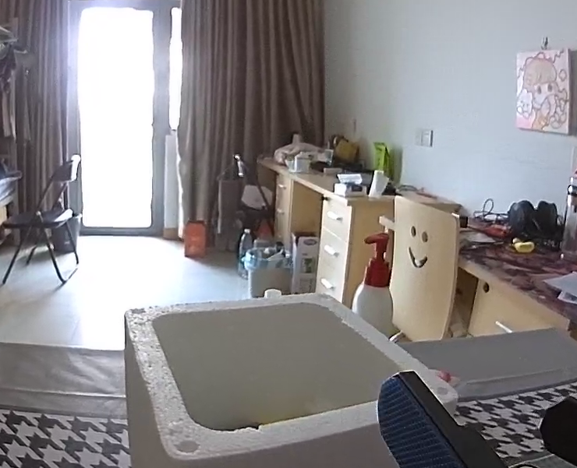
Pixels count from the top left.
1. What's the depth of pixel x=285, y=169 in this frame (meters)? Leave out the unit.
3.045
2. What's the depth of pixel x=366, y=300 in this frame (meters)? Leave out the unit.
0.486
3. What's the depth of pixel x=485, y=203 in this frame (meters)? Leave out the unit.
1.886
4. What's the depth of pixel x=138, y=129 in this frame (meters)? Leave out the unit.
3.757
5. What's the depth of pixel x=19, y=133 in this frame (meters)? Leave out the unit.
3.246
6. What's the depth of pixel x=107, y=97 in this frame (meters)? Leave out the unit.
3.630
